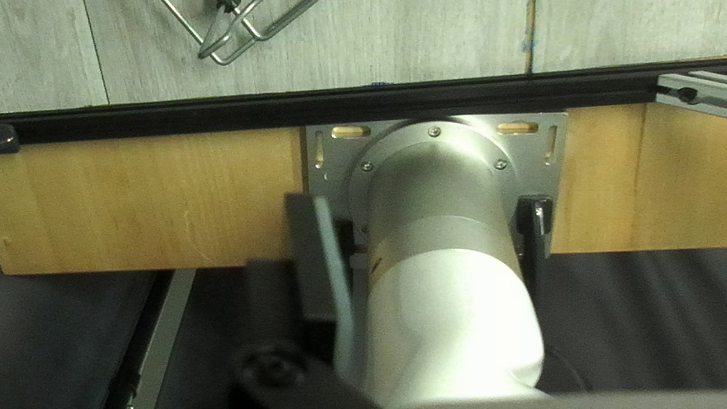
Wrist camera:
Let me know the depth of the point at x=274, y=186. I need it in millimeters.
617 millimeters.

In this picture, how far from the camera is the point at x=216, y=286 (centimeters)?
100.7 centimeters.

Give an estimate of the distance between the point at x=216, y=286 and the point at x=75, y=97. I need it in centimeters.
47.2 centimeters.

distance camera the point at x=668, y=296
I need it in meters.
1.091 meters.

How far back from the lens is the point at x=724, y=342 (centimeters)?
102.3 centimeters.

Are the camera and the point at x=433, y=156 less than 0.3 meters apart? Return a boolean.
False

